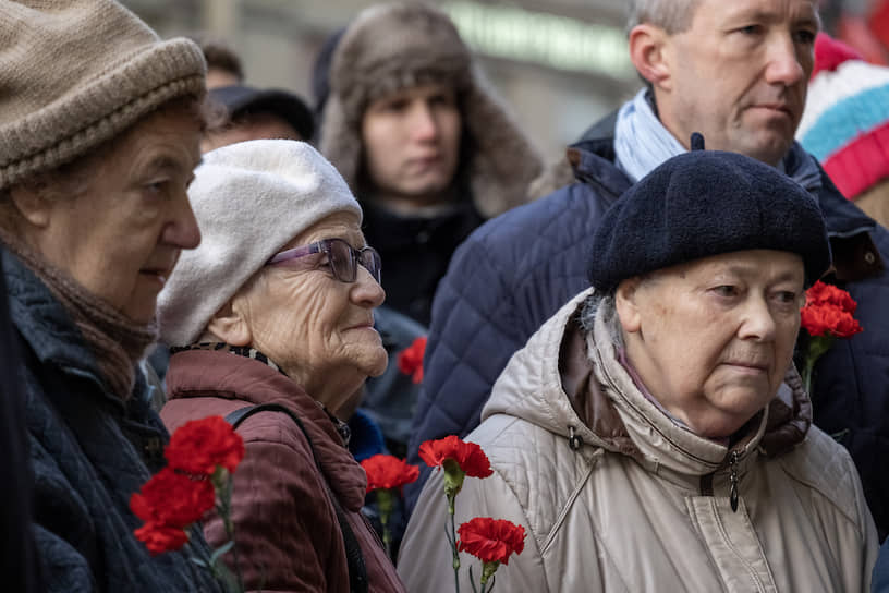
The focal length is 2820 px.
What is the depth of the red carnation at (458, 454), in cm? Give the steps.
Edges: (418, 452), (492, 470)
Real size ≈ 14.4 cm
Apparent size = √((492 - 418)² + (470 - 452)²) = 76 px
Distance from the camera = focal length × real size / apparent size = 2820 × 14.4 / 76 = 534.3 cm
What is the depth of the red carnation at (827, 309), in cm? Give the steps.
Edges: (800, 322), (859, 323)
Real size ≈ 14.1 cm
Apparent size = √((859 - 800)² + (323 - 322)²) = 59 px
Distance from the camera = focal length × real size / apparent size = 2820 × 14.1 / 59 = 673.9 cm
